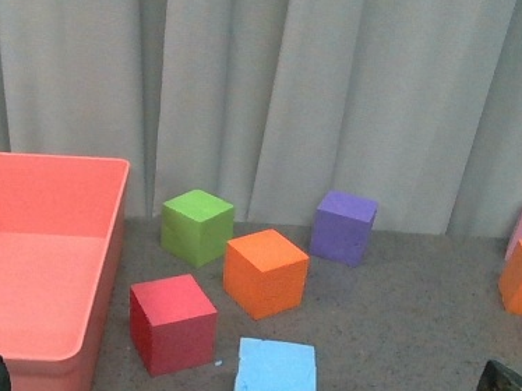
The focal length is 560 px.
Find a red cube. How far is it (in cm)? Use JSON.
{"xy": [170, 310], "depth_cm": 47.5}
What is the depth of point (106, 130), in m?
0.700
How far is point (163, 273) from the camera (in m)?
0.648
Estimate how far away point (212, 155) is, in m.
0.712
